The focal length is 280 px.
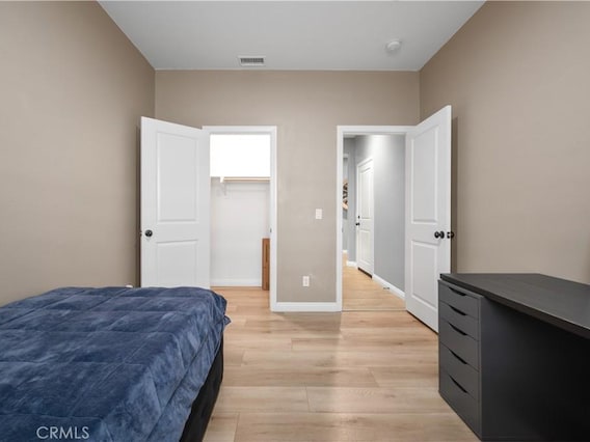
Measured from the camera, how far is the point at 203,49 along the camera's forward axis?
2.80 m

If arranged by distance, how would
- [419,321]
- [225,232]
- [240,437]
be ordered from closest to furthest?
[240,437] → [419,321] → [225,232]

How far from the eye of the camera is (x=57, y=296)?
1.50 meters

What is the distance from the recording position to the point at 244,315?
121 inches

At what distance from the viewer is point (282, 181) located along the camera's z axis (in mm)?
3258

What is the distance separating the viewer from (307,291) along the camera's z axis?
3.26 meters

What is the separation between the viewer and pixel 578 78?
153 cm

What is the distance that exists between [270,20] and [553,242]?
2.63m

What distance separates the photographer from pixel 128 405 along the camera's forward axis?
69cm

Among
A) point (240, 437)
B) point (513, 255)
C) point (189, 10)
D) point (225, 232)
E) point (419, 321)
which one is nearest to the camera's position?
point (240, 437)

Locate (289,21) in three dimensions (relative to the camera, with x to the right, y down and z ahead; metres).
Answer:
(-0.05, -1.72, 2.41)

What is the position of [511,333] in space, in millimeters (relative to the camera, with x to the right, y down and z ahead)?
(1045, 545, 1366)

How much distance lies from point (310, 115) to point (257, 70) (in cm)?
80

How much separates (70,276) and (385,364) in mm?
2346

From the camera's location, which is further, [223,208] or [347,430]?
[223,208]

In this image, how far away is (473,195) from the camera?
235 cm

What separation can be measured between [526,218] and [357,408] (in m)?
1.60

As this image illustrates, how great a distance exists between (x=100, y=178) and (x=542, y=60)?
321 cm

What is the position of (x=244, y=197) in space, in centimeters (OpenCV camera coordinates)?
(-80, -37, 438)

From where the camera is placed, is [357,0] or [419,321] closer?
[357,0]

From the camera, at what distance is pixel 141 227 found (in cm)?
263

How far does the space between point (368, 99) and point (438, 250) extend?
6.24 ft
